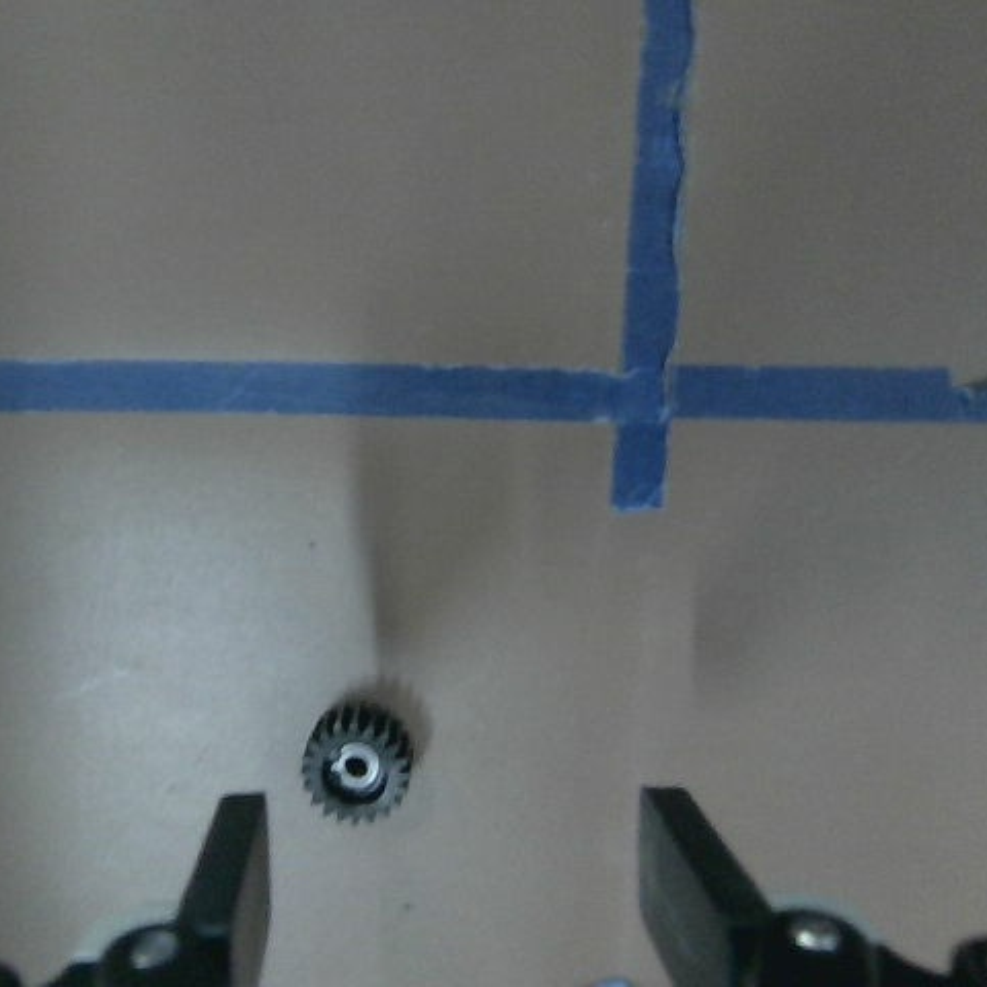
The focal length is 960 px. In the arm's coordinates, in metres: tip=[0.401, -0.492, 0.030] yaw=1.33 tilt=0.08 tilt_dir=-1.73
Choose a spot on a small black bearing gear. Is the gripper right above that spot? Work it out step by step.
Small black bearing gear: pixel (360, 749)
Going straight down, the gripper lands at: (452, 753)
Gap right in the picture: about -0.018 m
Gap up in the picture: about 0.003 m
Picture right, in the arm's axes = (cos(yaw), sin(yaw)) = (cos(1.33), sin(1.33)) = (0.238, 0.971)
Picture up, in the arm's axes = (-sin(yaw), cos(yaw)) = (-0.971, 0.238)
Move = gap right * picture right + gap up * picture up = -0.018 * (0.238, 0.971) + 0.003 * (-0.971, 0.238) = (-0.007, -0.017) m
Goal = tip + move = (0.401, -0.492) + (-0.007, -0.017) = (0.394, -0.509) m
Length of the move = sqrt((-0.007)^2 + (-0.017)^2) = 0.018 m
Lined up (within 0.02 m)? 0.018 < 0.02, so yes
